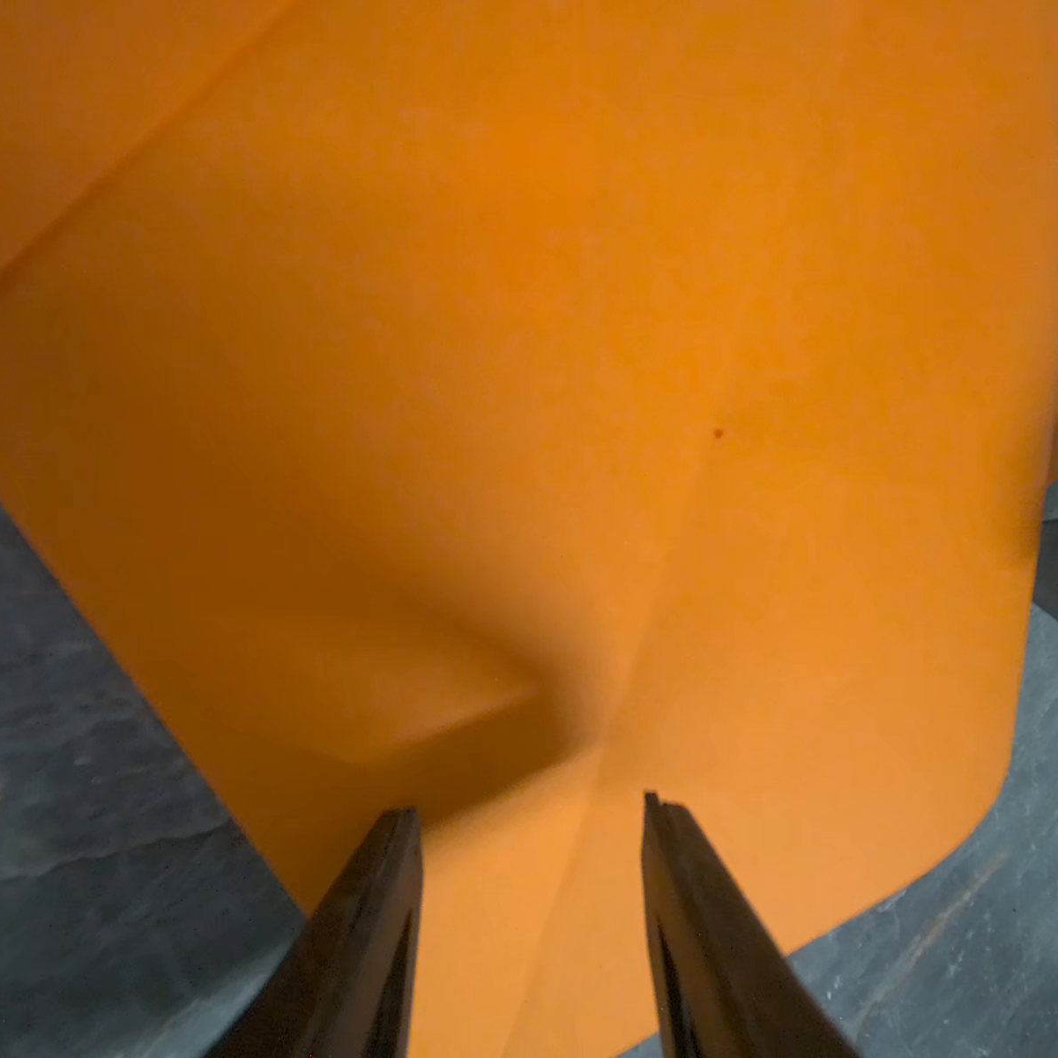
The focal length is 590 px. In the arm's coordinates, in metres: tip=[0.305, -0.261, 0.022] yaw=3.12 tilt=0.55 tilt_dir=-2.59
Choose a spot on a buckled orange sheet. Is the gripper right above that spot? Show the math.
Buckled orange sheet: at (580, 458)
Going straight down, the gripper lands at: (498, 817)
Offset right in the image ≈ 0.013 m
Offset up in the image ≈ 0.058 m
Image right, in the arm's axes = (cos(yaw), sin(yaw)) = (cos(3.12), sin(3.12)) = (-1.000, 0.022)
Image up, in the arm's axes = (-sin(yaw), cos(yaw)) = (-0.022, -1.000)
Move = offset right * image right + offset up * image up = 0.013 * (-1.000, 0.022) + 0.058 * (-0.022, -1.000) = (-0.014, -0.058) m
Target = tip + move = (0.305, -0.261) + (-0.014, -0.058) = (0.291, -0.319) m
Length of the move = sqrt((-0.014)^2 + (-0.058)^2) = 0.060 m
Lined up (within 0.02 m)? 0.060 >= 0.02, so no
